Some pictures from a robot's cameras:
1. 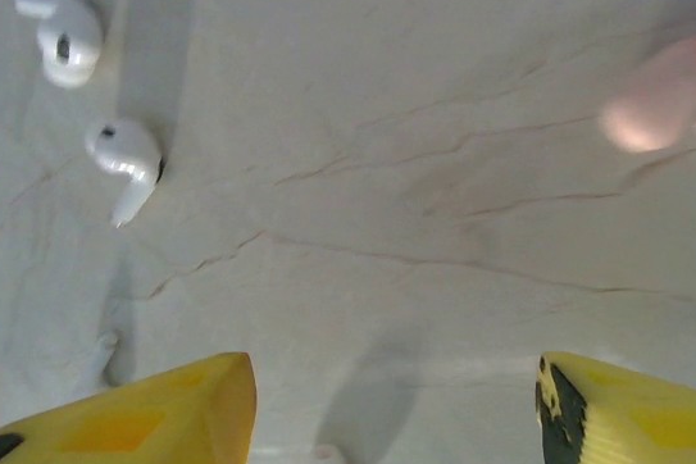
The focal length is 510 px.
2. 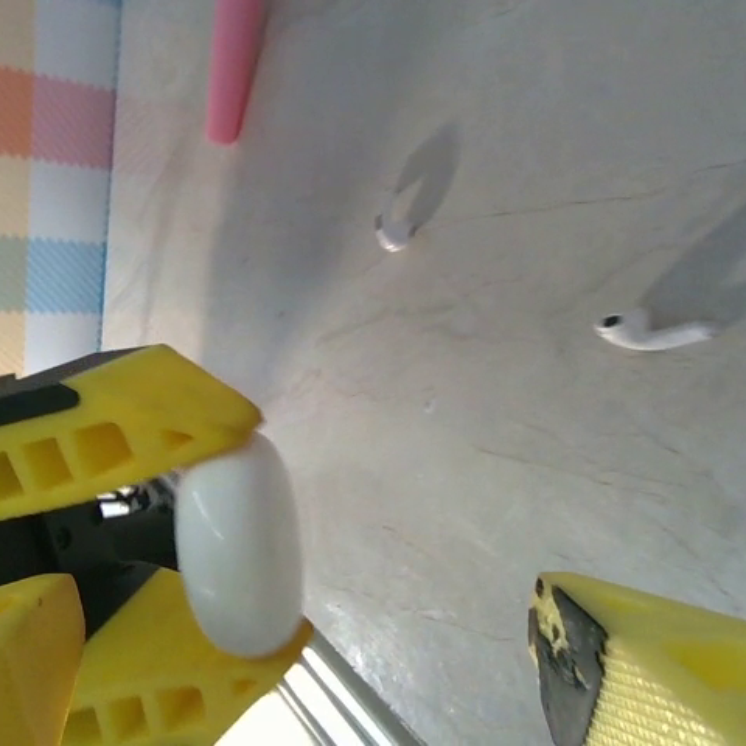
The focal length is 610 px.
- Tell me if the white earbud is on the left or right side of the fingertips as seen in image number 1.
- left
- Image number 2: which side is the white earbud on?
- right
